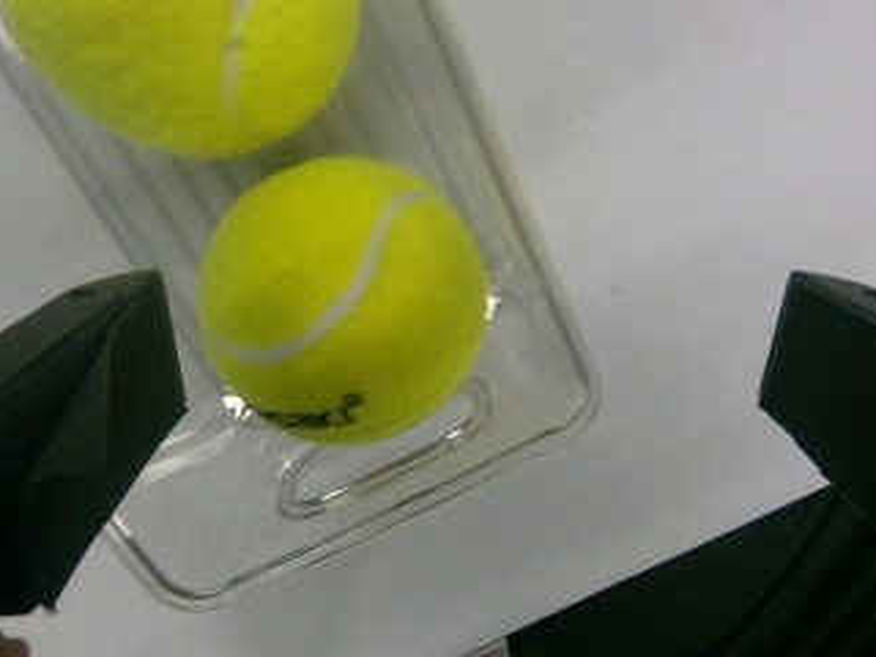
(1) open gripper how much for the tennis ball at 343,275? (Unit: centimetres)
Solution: 6.0 cm.
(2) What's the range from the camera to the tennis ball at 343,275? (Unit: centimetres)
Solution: 11.5 cm.
